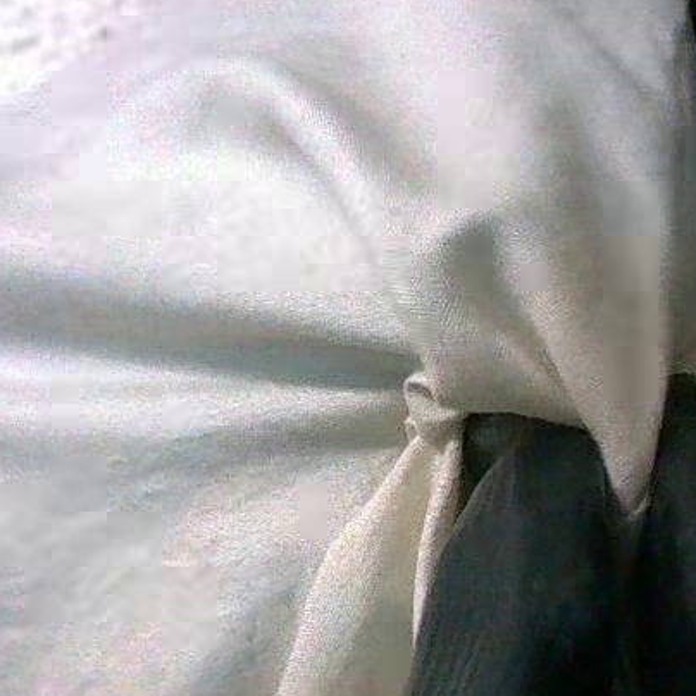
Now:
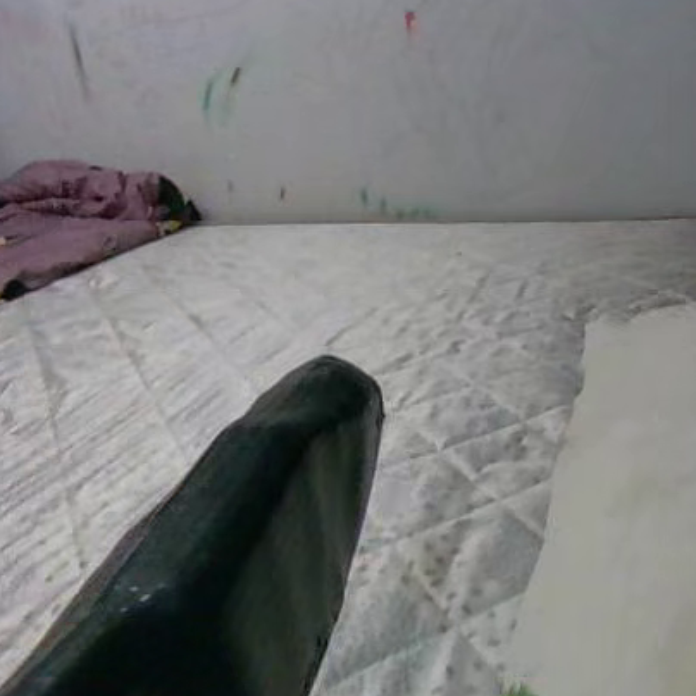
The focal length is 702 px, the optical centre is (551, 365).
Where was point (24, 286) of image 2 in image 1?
out of view
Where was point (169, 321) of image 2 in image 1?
out of view
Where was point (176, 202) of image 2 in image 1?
out of view
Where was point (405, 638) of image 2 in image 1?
out of view
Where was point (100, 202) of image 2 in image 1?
out of view
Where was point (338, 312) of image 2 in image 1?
out of view
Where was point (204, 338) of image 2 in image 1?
out of view
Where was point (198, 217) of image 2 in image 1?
out of view
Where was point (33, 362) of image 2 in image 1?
out of view
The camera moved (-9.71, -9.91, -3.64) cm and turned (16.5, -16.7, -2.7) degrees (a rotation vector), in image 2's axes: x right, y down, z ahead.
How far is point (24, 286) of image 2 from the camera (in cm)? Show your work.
Match in image 1: out of view, so can't triangulate
Depth ≈ 118.6 cm
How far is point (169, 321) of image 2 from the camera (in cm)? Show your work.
Match in image 1: out of view, so can't triangulate
Depth ≈ 100.8 cm
